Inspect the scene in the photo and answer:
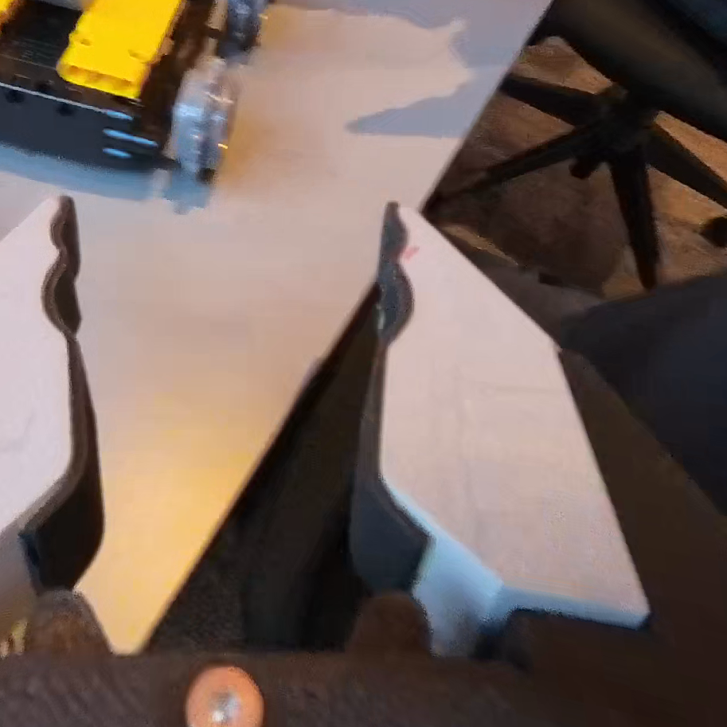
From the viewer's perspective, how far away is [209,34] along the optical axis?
0.805 ft

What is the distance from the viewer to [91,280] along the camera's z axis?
178 mm

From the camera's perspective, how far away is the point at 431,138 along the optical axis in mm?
257

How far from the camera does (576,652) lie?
6.7 cm

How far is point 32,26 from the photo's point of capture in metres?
0.17

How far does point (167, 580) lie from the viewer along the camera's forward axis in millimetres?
152

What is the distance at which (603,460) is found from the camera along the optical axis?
0.09 m

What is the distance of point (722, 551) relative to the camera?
7.8cm

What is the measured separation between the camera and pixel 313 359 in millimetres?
192
